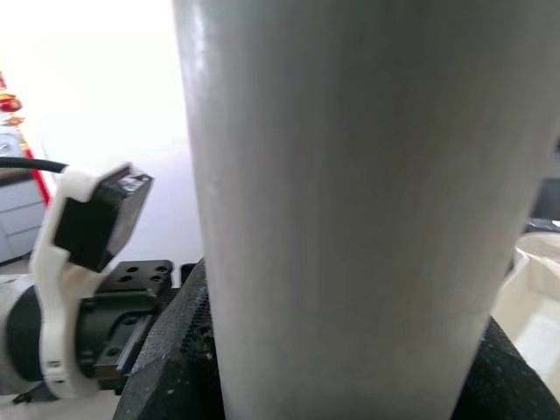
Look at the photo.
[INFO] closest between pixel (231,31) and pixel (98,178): Pixel (231,31).
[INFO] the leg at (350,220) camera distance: 4.5 cm.
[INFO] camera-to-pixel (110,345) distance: 13.7 cm.
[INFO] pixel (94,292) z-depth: 15.3 cm.
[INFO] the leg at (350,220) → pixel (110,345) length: 12.8 cm.
